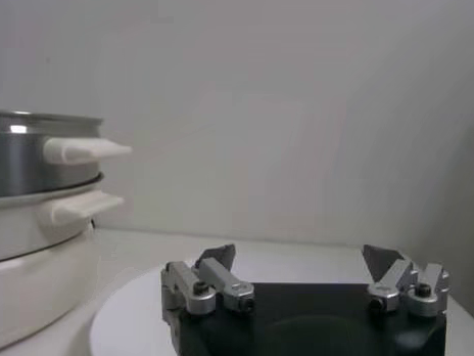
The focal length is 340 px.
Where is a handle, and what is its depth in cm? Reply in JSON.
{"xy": [70, 151], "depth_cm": 31.2}
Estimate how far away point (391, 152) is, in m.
0.68
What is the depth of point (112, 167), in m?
0.66
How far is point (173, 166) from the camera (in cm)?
66.6
